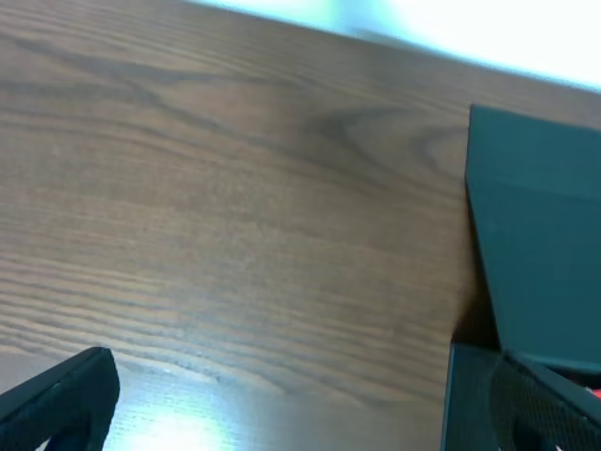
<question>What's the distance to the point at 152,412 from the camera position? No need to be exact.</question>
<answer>It's roughly 34 centimetres from the lens.</answer>
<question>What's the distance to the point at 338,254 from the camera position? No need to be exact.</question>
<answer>It's roughly 38 centimetres from the lens.</answer>
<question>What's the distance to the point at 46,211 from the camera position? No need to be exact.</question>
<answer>It's roughly 36 centimetres from the lens.</answer>
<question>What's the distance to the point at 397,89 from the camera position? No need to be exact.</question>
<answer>It's roughly 42 centimetres from the lens.</answer>
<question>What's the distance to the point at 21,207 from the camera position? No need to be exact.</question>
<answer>It's roughly 36 centimetres from the lens.</answer>
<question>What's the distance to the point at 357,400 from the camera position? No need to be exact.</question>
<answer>It's roughly 36 centimetres from the lens.</answer>
